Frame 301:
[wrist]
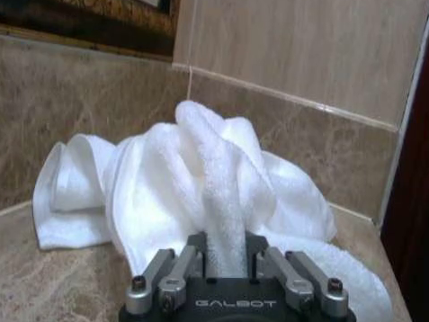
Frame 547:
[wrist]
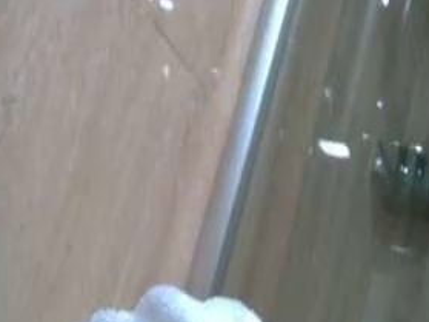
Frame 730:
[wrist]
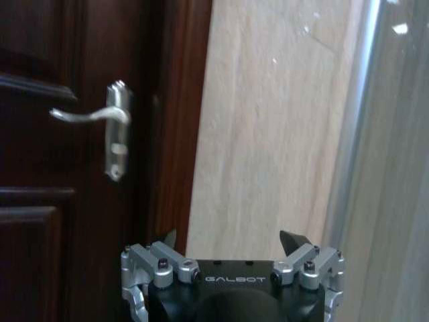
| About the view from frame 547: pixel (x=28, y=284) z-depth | 51cm |
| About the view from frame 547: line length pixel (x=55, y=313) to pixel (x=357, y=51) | 51cm |
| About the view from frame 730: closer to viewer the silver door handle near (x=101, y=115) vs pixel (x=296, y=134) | the silver door handle near (x=101, y=115) |
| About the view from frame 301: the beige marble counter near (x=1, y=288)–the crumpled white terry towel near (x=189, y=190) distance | 14cm |
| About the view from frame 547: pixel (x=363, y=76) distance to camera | 74cm |
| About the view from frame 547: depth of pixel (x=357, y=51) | 76cm |
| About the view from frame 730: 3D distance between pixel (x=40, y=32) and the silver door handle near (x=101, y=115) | 13cm |
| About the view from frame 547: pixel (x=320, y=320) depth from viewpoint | 65cm |
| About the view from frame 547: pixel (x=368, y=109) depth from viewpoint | 71cm |
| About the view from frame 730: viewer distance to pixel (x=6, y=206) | 34cm |
